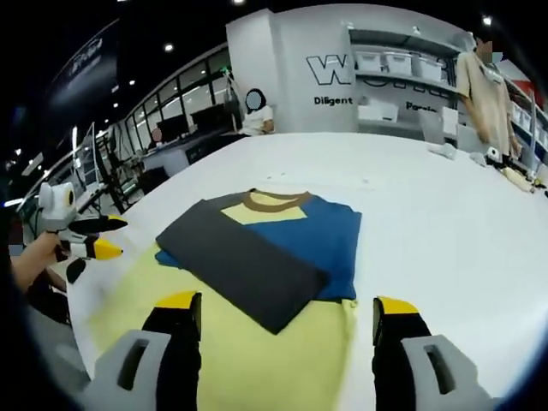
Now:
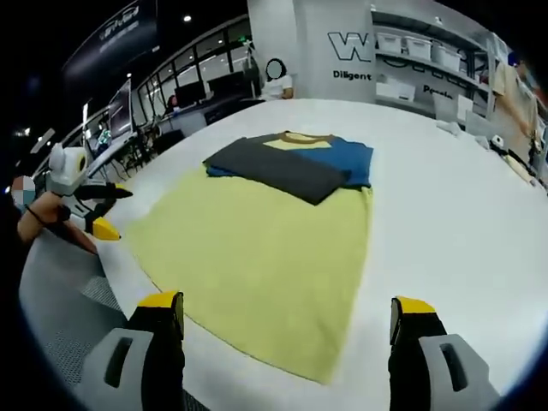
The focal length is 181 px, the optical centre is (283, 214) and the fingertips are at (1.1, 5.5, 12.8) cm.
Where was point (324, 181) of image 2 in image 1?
[289, 296]
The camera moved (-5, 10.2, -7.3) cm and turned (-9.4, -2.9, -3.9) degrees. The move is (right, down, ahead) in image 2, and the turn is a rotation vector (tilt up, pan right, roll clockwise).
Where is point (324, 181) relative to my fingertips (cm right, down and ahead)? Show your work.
In image 1: (289, 296)
Lens distortion: small
With the camera's turn undone = (289, 296) rotated by (9.4, 2.9, 3.9) degrees = (293, 263)
Shift in y = 263 − 181 = 82 px
Pixels from centre = 263 − 214 = 49 px
Depth = (focal length × move down − pixels from centre × move ahead) ÷ shift = (181 × 10.2 − 49 × (-7.3)) ÷ 82 = (1846.2 − (-357.7)) ÷ 82 = 2203.9 ÷ 82 = 26.9 cm
Right of the camera ≈ 6.3 cm
Down from the camera ≈ -4.9 cm
From the fingertips = (right, down, depth) − fingertips = (6.3, -4.9, 26.9) − (1.1, 5.5, 12.8) = (5.2, -10.4, 14.1) cm
If I closed now, would that point be between the fingertips? no
